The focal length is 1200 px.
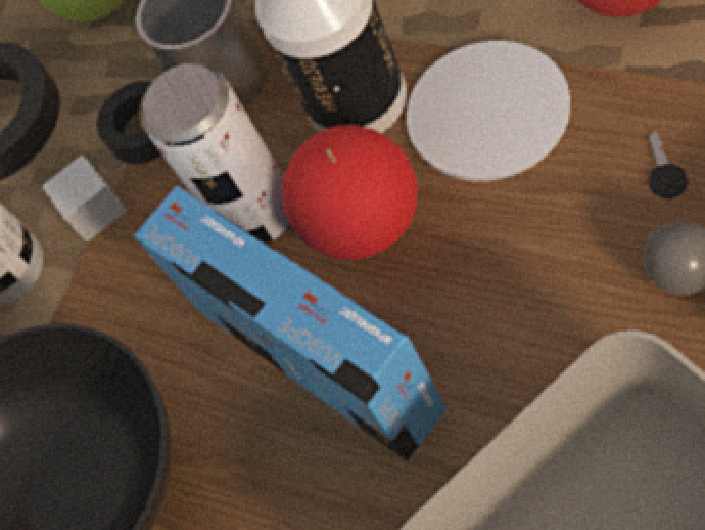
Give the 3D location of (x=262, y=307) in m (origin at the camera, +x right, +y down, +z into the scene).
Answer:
(-0.046, 0.022, 0.614)

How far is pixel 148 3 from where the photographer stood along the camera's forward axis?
77.2 cm

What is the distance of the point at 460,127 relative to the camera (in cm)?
75.2

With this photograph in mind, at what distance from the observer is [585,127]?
0.734 meters

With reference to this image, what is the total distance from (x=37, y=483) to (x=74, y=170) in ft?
0.663

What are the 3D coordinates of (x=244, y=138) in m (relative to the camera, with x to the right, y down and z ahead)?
(-0.062, -0.072, 0.672)

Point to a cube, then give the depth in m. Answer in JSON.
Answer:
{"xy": [84, 199], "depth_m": 0.764}

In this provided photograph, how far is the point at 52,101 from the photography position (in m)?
0.843

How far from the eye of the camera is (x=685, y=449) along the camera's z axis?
2.073ft

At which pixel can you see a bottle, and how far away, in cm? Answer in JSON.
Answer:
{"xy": [327, 31], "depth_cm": 67.5}

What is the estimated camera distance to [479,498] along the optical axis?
60.9 cm

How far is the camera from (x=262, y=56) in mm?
805

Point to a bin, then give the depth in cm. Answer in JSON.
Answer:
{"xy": [601, 524], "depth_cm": 62.6}

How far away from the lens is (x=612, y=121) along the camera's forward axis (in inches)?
28.79

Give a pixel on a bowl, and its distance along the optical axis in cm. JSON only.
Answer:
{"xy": [35, 471], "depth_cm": 72.0}
